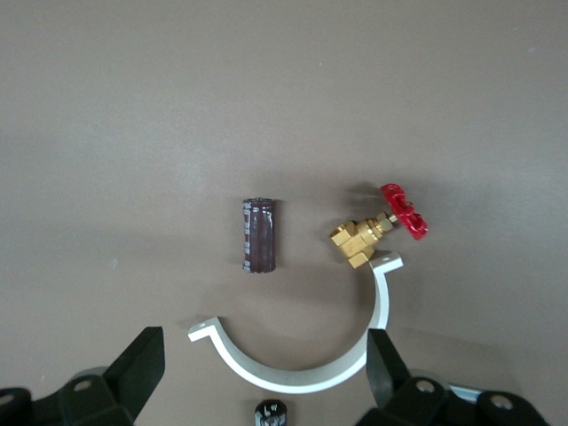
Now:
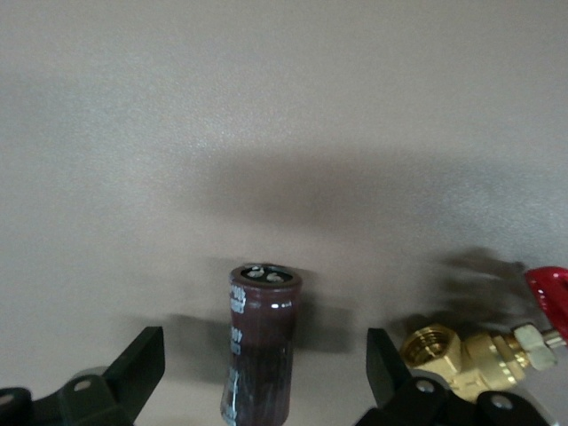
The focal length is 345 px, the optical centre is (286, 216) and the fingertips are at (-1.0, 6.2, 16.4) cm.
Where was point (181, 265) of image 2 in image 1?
[217, 202]
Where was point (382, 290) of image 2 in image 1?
[318, 208]
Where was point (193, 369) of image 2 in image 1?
[226, 255]
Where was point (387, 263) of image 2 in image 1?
[319, 193]
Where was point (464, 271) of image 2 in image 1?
[359, 194]
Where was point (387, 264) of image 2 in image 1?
[319, 194]
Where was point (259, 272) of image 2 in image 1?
[256, 199]
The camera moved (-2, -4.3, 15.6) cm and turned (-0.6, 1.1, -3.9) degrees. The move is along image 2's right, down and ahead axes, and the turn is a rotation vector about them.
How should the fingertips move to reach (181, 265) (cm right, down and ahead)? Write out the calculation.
In image 1: (217, 202)
Lens distortion: small
Without the rotation = (217, 202) rotated by (0.6, -1.1, 3.9) degrees = (211, 193)
Disparity in y = 193 − 265 = -72 px
Pixels from centre = 193 − 216 = -23 px
Depth = (focal length × move down − pixels from centre × move ahead) ÷ disparity = (345 × (-4.3) − (-23) × 15.6) ÷ (-72) = (-1483.5 − (-358.8)) ÷ (-72) = -1124.7 ÷ (-72) = 15.6 cm
Right of the camera = (x − centre x) × depth ÷ focal length = (181 − 286) × 15.6 ÷ 345 = -4.7 cm
Down from the camera = (y − centre y) × depth ÷ focal length = (265 − 216) × 15.6 ÷ 345 = 2.2 cm
Offset = (right, down, depth) − fingertips = (-4.7, 2.2, 15.6) − (-1.0, 6.2, 16.4) = (-3.7, -4.0, -0.8) cm
Is that point where the fingertips would close? no
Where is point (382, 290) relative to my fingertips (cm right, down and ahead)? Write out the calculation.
In image 1: (318, 208)
Lens distortion: small
Without the rotation = (318, 208) rotated by (0.6, -1.1, 3.9) degrees = (312, 206)
Disparity in y = 206 − 290 = -84 px
Pixels from centre = 206 − 216 = -10 px
Depth = (focal length × move down − pixels from centre × move ahead) ÷ disparity = (345 × (-4.3) − (-10) × 15.6) ÷ (-84) = (-1483.5 − (-156)) ÷ (-84) = -1327.5 ÷ (-84) = 15.8 cm
Right of the camera = (x − centre x) × depth ÷ focal length = (382 − 286) × 15.8 ÷ 345 = 4.4 cm
Down from the camera = (y − centre y) × depth ÷ focal length = (290 − 216) × 15.8 ÷ 345 = 3.4 cm
Offset = (right, down, depth) − fingertips = (4.4, 3.4, 15.8) − (-1.0, 6.2, 16.4) = (5.4, -2.8, -0.6) cm
Is that point where the fingertips would close? no
